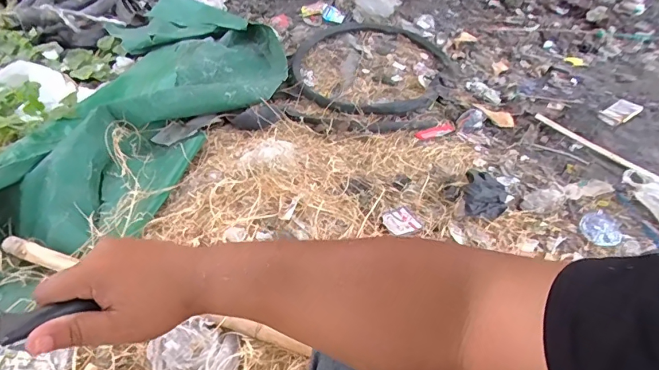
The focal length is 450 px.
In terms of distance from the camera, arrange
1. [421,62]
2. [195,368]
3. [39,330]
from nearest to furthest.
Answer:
[39,330] < [195,368] < [421,62]

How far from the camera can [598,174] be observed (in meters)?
1.169

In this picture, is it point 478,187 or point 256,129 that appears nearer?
point 478,187

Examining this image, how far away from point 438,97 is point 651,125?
619 millimetres

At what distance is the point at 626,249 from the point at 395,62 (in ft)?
2.960

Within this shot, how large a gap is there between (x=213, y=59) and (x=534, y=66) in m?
1.116

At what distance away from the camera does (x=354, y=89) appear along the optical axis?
4.525 ft

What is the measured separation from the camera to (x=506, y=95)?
144.7 cm

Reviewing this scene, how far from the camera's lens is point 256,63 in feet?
4.726

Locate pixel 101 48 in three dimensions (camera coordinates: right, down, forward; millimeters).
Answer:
(-777, -466, 1524)

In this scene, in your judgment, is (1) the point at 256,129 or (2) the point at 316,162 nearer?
(2) the point at 316,162

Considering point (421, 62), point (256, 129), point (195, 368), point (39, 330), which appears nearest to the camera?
point (39, 330)

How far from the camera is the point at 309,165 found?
104.5 cm

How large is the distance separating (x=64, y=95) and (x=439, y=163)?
110.4cm

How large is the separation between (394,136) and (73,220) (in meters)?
0.798

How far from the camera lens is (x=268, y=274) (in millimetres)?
348

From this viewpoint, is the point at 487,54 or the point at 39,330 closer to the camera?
the point at 39,330

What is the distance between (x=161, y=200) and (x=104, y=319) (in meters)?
0.699

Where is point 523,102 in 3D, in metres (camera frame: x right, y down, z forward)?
(0.617, -0.264, 1.438)

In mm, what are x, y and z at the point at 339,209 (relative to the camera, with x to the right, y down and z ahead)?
(21, 52, 949)

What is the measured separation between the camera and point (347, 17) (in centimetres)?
169.5

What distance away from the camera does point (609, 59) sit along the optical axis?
1.734 meters

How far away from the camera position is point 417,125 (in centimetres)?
126.3
